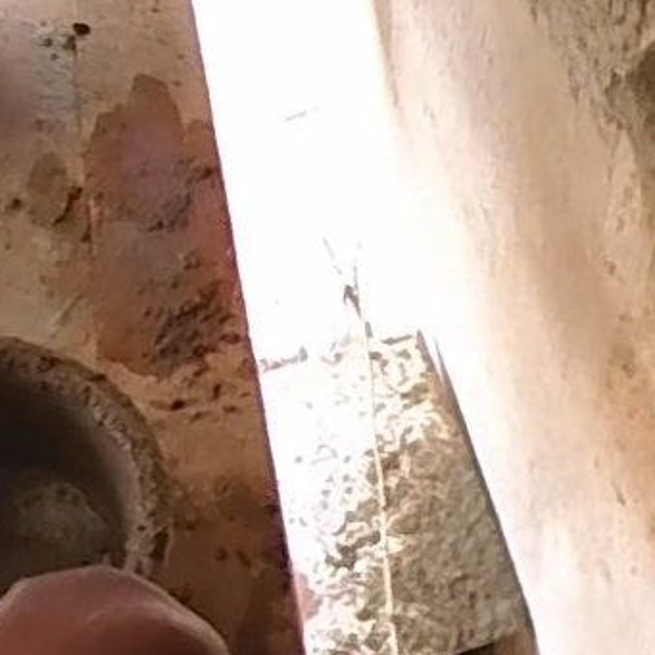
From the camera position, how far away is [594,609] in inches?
55.05

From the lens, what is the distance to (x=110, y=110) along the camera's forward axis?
1.016 metres

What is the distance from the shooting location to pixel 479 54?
4.149ft

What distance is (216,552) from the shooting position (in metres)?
0.793

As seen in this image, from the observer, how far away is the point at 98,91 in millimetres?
1033

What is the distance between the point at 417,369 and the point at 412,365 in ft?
0.055

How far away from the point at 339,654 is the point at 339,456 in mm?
350

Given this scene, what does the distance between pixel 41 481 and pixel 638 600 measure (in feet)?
2.332

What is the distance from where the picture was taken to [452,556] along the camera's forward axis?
6.468ft

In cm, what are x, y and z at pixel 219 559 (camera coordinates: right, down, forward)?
(-7.3, 15.8, 78.9)

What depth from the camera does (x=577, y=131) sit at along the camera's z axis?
95.1cm

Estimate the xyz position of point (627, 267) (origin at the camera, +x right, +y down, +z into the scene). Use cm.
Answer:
(25.2, -5.0, 92.7)

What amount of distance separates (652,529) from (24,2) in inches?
32.27

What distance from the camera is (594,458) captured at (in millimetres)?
1205

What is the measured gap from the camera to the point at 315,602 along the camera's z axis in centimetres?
195.3

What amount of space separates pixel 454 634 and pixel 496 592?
0.099 metres

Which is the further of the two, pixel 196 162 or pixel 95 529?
pixel 196 162

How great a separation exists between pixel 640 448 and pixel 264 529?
0.422 meters

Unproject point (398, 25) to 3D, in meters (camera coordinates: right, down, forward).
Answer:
(0.111, -0.474, 1.714)

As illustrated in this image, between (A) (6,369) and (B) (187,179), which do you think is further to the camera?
(B) (187,179)
